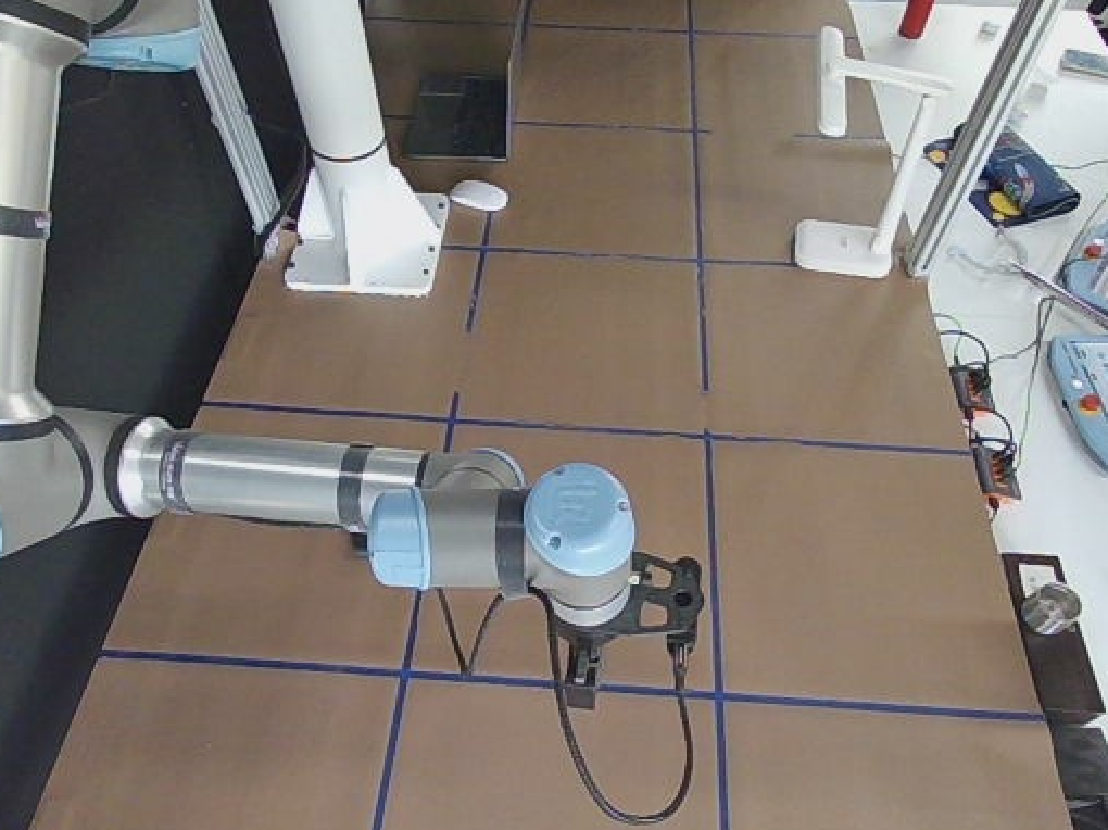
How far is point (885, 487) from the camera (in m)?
1.189
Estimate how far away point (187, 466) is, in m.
0.715
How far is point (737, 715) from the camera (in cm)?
99.4
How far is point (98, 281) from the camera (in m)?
1.117
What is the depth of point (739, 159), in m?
1.645
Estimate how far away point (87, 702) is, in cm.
100.5
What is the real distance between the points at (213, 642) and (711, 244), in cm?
106.8
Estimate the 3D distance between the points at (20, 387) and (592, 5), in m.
1.819
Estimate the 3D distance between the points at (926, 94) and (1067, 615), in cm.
77.8
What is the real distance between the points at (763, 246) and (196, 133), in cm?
101.5
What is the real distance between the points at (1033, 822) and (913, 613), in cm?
26.6
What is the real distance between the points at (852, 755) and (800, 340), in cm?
67.7
